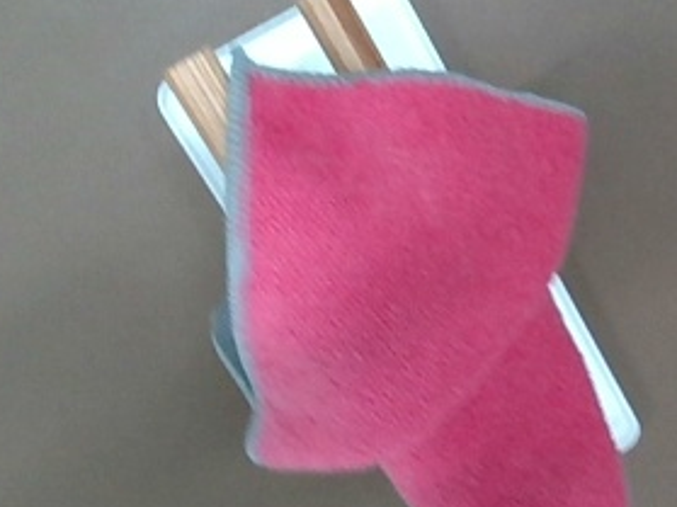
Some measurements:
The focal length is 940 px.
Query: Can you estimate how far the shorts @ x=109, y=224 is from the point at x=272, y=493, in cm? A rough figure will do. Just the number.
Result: not visible
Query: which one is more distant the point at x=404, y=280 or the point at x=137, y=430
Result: point at x=137, y=430
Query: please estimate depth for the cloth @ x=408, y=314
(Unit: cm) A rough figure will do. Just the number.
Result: 26
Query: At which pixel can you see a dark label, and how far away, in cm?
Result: not found
